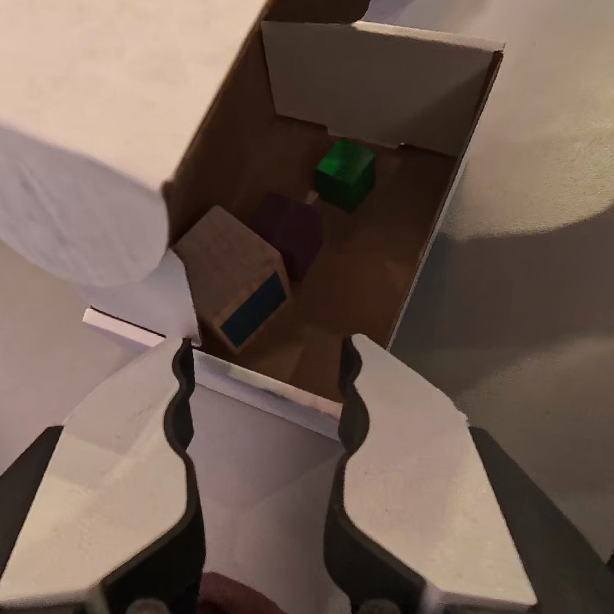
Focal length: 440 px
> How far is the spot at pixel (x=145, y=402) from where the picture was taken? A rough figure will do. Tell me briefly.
9 centimetres.
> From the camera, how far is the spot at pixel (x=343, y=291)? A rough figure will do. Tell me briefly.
About 21 centimetres from the camera.
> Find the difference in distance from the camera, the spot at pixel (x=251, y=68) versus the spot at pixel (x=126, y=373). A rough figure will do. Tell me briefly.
By about 12 centimetres.
